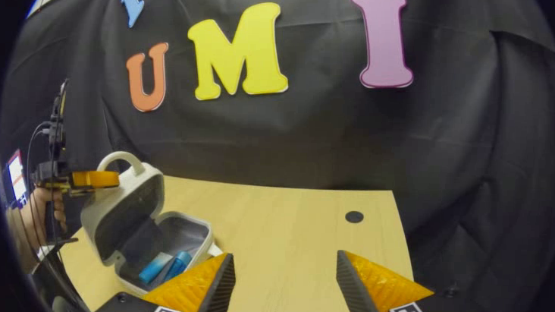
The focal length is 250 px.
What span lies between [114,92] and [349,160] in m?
1.119

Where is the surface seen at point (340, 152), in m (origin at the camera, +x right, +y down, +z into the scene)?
(0.201, -0.013, 0.771)

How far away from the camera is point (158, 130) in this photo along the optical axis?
95.6cm

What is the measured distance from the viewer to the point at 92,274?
0.487m

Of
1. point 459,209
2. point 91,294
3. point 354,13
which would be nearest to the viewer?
point 91,294

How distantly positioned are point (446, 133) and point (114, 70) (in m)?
1.417

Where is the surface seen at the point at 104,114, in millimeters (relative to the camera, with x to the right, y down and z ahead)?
(-924, -268, 1080)

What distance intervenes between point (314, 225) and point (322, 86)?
0.459 meters

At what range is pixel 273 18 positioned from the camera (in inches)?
25.47

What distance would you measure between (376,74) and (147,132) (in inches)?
36.51

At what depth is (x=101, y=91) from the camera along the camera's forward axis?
103.9 cm

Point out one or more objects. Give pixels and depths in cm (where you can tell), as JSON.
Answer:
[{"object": "handle", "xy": [120, 155]}, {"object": "small white suitcase", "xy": [136, 196]}, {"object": "wooden table", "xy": [292, 230], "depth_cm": 67.8}]

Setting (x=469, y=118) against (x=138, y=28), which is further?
(x=138, y=28)

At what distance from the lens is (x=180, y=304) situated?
0.290 ft

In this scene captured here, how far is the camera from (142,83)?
0.901 meters

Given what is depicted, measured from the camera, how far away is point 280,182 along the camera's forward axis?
2.858 ft

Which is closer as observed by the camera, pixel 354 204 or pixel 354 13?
pixel 354 13

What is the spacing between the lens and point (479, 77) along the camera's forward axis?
562 mm
